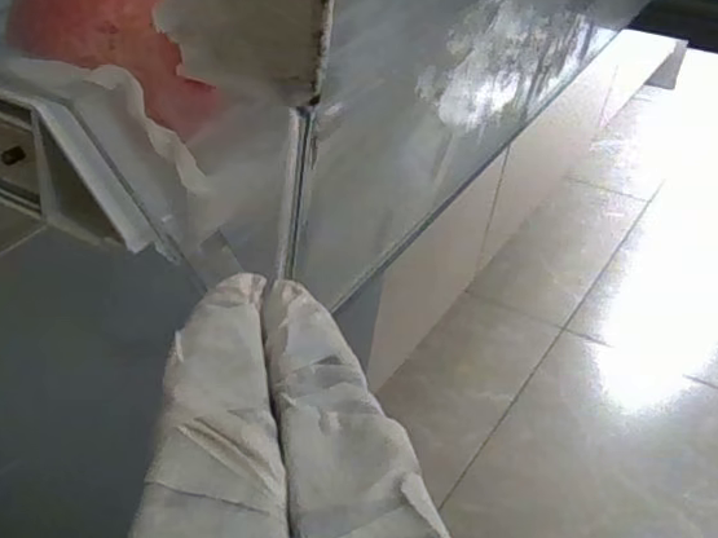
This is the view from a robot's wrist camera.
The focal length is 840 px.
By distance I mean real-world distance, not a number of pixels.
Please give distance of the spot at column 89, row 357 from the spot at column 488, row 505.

About 102 centimeters

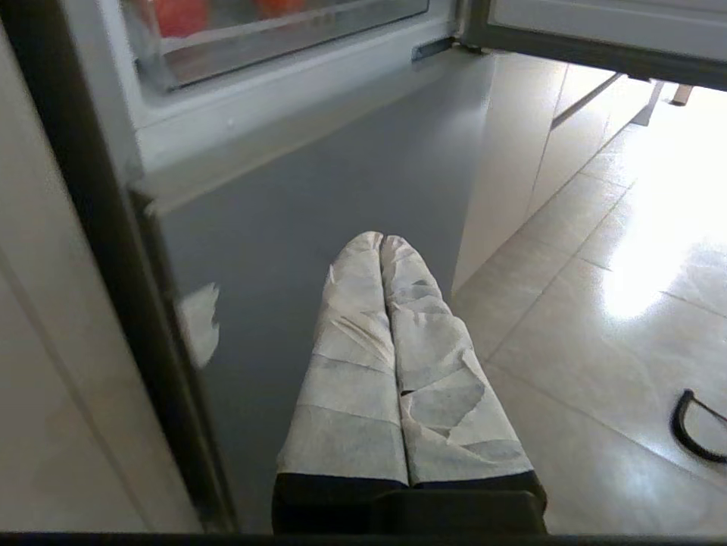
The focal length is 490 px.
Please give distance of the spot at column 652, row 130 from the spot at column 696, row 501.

About 194 centimeters

